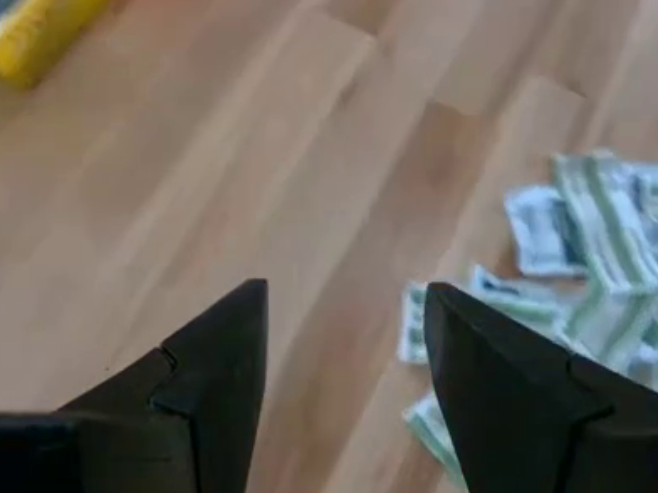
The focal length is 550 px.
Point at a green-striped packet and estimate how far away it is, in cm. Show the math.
Location: (593, 176)
Edges: (584, 156), (636, 293)
Size in the image = sqrt((636 - 584)^2 + (293 - 156)^2) = 147 px
Real size: about 7.8 cm
Distance from the camera = focal length * real size / size in the image = 550 * 7.8 / 147 = 29.2 cm
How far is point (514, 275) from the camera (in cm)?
27.6
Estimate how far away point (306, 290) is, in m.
0.267
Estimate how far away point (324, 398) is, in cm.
25.0
